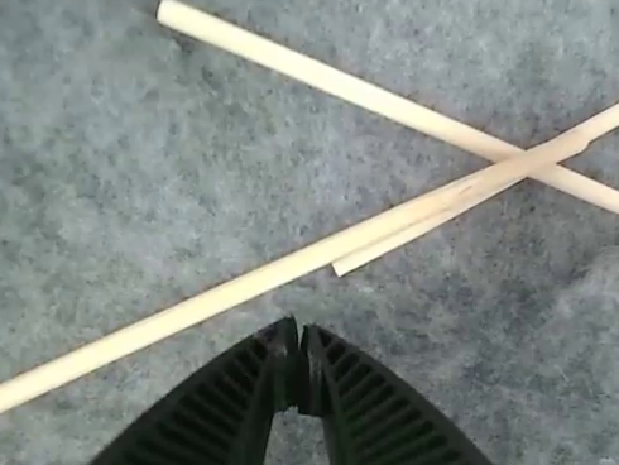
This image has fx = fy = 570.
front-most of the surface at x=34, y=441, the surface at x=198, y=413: the surface at x=198, y=413
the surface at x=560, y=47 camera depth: 15.5 centimeters
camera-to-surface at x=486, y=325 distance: 15.2 centimeters
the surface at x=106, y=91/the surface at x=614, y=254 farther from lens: the surface at x=614, y=254
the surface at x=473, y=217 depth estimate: 15.2 centimeters
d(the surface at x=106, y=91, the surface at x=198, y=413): 7.6 centimeters
